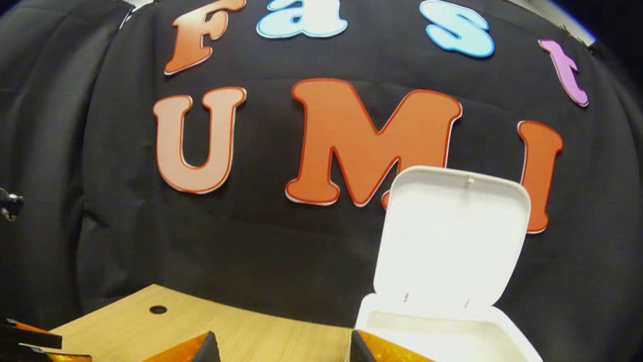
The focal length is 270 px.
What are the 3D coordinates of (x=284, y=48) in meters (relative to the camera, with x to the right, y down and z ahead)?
(-0.069, -0.353, 0.527)

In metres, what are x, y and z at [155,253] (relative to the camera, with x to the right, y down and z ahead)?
(-0.474, 0.221, 0.606)

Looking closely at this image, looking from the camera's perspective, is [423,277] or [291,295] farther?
[291,295]

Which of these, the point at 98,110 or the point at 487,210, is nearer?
the point at 487,210

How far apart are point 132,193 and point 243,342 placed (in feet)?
1.755

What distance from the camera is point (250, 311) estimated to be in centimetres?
56.2

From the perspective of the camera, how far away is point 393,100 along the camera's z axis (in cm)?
49.1

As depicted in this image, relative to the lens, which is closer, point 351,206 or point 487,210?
point 487,210

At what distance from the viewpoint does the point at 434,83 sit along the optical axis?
1.553 feet

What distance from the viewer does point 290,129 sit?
21.12 inches

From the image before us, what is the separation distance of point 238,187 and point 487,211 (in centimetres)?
48.5

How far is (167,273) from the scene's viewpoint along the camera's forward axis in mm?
603

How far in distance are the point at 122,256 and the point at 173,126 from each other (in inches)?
17.31

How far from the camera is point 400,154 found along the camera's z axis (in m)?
0.487

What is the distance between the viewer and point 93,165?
1.694 feet

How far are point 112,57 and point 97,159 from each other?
0.395 m

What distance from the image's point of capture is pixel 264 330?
47.4cm

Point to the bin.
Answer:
(440, 355)
